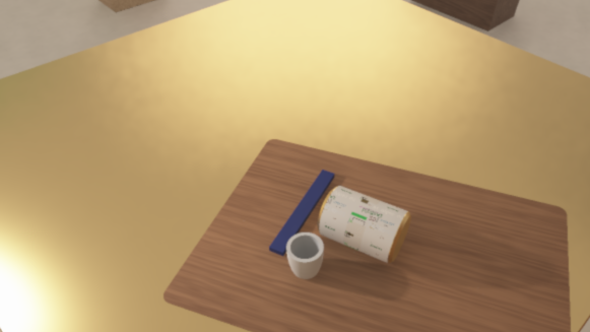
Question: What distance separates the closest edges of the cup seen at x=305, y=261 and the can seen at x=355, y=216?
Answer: about 2 cm

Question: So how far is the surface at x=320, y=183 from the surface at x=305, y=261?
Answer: about 18 cm

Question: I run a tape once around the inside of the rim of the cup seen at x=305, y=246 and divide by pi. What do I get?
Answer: about 4 cm

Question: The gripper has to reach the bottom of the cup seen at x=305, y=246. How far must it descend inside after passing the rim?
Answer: about 4 cm

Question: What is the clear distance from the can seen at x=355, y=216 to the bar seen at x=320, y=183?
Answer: about 3 cm

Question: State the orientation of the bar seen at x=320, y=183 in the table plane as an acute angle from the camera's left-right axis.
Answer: about 62 deg

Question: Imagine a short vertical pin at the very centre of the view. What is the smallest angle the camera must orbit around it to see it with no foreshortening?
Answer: about 43 deg

